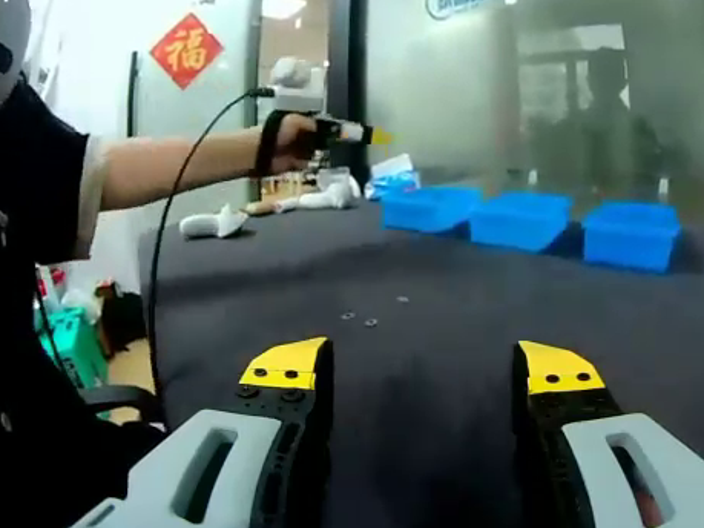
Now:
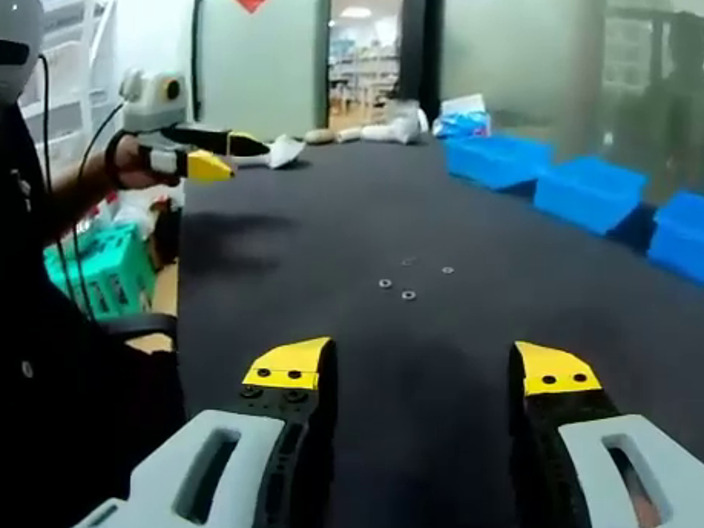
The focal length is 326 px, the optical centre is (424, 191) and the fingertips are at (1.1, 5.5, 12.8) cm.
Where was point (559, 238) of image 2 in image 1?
[499, 262]
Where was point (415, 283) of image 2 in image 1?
[375, 313]
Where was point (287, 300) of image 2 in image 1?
[255, 345]
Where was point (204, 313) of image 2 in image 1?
[182, 364]
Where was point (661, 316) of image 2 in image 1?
[607, 300]
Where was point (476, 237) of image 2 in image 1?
[422, 272]
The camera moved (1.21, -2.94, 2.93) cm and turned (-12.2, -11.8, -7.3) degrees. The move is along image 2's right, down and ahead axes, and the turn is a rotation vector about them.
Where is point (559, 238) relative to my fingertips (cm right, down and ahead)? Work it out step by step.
In image 1: (499, 262)
Lens distortion: small
Corrected for the turn = (499, 262) rotated by (12.2, 11.8, 7.3) degrees = (565, 208)
Disparity in y = 208 - 238 = -30 px
Pixels from centre = 208 - 191 = 17 px
Depth = (focal length * move down - pixels from centre * move ahead) / disparity = (326 * (-2.94) - 17 * 2.93) / (-30) = (-958.44 - 49.81) / (-30) = -1008.25 / (-30) = 33.6 cm
Right of the camera: about 14.9 cm
Down from the camera: about 5.3 cm
Offset = (right, down, depth) - fingertips = (14.9, 5.3, 33.6) - (1.1, 5.5, 12.8) = (13.8, -0.2, 20.8) cm
Between the fingers? no
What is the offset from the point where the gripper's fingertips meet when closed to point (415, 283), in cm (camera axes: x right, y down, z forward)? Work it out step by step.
In image 1: (375, 313)
Lens distortion: too large to triangulate
Depth by eye: about 25.6 cm
Right of the camera: about -0.7 cm
Down from the camera: about 7.5 cm
Offset = (right, down, depth) - fingertips = (-0.7, 7.5, 25.6) - (1.1, 5.5, 12.8) = (-1.8, 2.0, 12.8) cm
Between the fingers? no
